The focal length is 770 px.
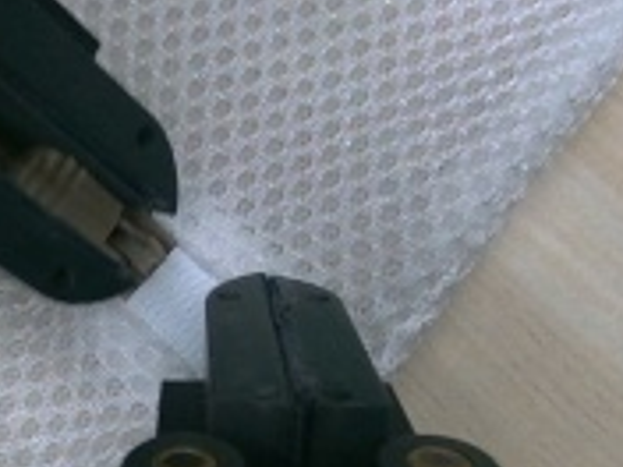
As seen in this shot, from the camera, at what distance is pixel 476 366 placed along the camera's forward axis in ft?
0.38

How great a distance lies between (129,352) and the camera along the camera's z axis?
0.10 metres

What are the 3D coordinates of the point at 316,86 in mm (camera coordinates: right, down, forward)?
(0, -20, 109)

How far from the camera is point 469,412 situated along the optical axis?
11.3 cm

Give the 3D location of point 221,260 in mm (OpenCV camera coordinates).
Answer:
(-12, 4, 101)

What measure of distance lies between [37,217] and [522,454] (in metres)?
0.07

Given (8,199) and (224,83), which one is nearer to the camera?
(8,199)

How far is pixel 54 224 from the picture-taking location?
0.296 ft

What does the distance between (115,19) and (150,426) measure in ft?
0.22

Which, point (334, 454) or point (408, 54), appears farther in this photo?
point (408, 54)

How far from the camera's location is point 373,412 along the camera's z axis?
0.227ft

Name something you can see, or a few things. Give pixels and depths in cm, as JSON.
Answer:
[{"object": "zipper tape", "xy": [171, 306], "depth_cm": 9.9}]

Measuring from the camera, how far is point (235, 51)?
0.11 metres

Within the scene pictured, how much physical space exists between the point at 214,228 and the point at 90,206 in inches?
0.66

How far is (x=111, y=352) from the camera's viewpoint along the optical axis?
97 millimetres

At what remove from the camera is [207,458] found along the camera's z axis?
0.06 m

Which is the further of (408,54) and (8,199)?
(408,54)
